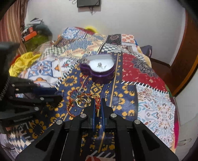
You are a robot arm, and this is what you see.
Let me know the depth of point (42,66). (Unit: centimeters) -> I'd estimate 20.9 centimeters.
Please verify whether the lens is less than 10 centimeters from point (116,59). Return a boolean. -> False
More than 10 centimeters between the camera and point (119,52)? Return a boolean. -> True
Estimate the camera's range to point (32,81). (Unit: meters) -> Maybe 0.132 meters.
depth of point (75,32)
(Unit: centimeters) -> 55.6 centimeters, roughly.
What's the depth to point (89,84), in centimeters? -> About 18.1 centimeters.
